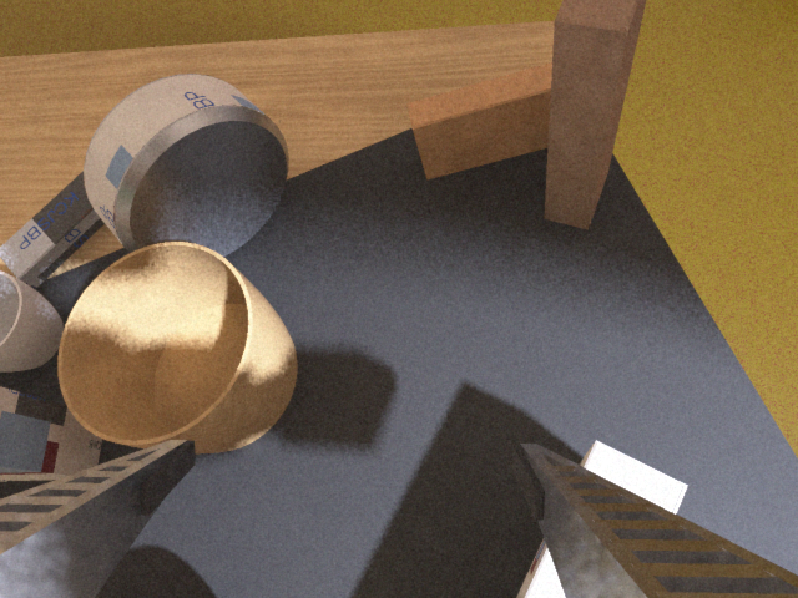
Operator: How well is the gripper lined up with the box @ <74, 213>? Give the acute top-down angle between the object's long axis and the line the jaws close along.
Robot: 47 degrees
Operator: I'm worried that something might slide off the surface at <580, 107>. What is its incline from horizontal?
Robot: 90 degrees
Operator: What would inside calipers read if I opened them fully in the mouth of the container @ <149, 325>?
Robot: 76 mm
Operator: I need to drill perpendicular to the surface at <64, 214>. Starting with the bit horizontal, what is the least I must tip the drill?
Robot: 90 degrees
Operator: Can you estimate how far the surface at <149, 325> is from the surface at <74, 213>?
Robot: 89 mm
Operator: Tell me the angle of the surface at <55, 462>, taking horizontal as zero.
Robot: 90 degrees
